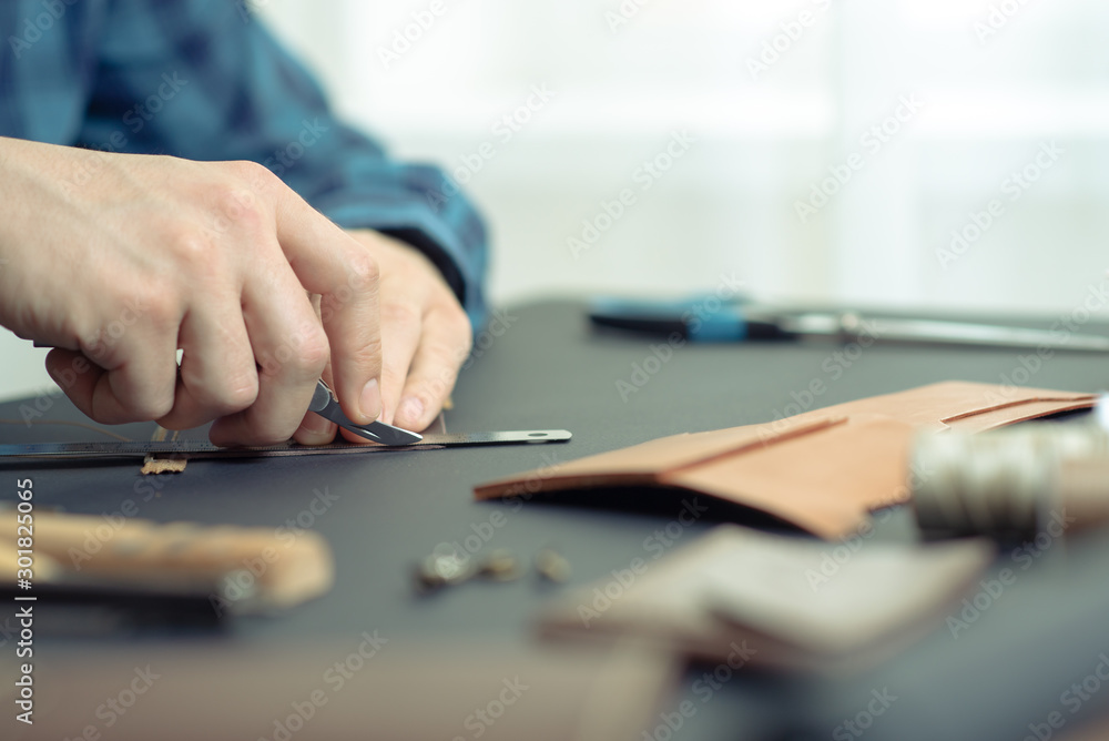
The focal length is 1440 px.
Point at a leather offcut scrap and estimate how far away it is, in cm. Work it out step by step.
Location: (802, 456)
Endpoints: (478, 496), (1095, 398)
Apparent size = sqrt((1095 - 478)^2 + (496 - 398)^2) = 625 px
Real size ≈ 19.0 cm
Distance = focal length * real size / apparent size = 1440 * 19.0 / 625 = 43.8 cm
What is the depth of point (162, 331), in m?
0.48
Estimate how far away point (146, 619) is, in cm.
37.1
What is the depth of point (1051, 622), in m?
0.35
